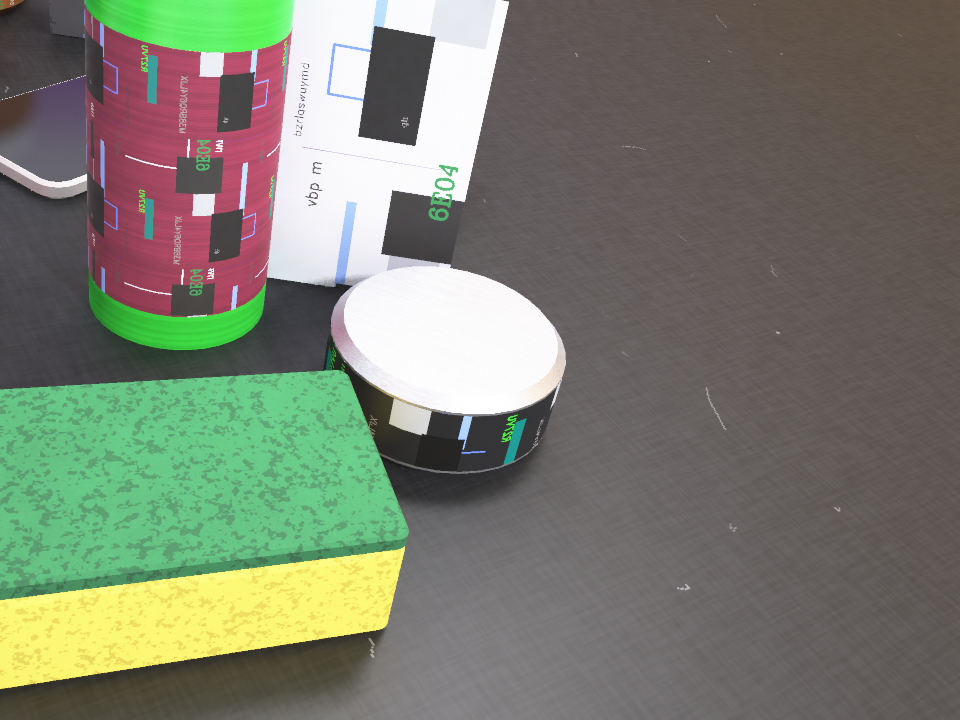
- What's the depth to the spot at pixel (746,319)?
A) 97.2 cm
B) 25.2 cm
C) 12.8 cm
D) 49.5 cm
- D)
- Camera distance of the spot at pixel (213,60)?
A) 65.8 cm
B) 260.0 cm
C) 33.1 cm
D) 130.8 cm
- C)
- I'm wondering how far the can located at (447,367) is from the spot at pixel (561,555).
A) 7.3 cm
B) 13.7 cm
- A)
